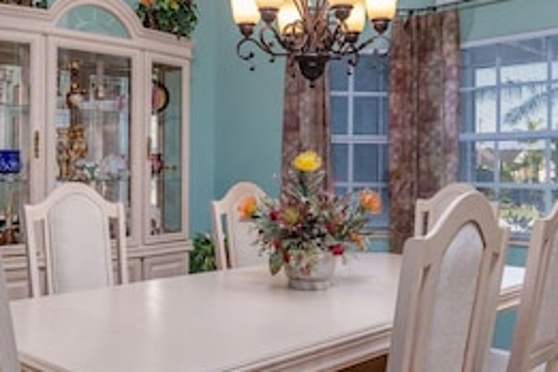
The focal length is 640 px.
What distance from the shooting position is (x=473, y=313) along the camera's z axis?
1692 millimetres

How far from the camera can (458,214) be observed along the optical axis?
1509 millimetres

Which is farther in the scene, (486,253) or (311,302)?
(311,302)

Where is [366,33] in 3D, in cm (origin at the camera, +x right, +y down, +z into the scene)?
(59, -103, 431)

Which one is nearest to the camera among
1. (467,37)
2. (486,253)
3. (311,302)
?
(486,253)

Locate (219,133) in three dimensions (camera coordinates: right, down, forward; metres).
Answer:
(-0.45, -0.39, 4.80)

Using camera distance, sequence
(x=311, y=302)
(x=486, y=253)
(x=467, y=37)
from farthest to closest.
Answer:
1. (x=467, y=37)
2. (x=311, y=302)
3. (x=486, y=253)

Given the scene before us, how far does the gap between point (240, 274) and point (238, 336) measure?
1.03m

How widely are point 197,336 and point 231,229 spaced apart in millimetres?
1512

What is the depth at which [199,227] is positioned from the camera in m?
4.74

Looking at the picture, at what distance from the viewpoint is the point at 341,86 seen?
440 cm

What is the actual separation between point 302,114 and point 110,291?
7.26ft

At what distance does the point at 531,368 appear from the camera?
215cm

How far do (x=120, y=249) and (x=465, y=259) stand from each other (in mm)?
1668

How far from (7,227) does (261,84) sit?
1936 mm

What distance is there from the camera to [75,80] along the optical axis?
3.73 meters

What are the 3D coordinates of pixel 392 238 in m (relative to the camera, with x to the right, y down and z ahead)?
(0.72, 0.33, 4.14)

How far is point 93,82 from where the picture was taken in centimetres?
382

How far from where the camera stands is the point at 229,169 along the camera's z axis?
4726 millimetres

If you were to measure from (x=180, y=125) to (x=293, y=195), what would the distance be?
6.83 ft

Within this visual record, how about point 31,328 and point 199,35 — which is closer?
point 31,328

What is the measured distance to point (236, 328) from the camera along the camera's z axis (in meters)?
1.80

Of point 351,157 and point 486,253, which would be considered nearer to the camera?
point 486,253
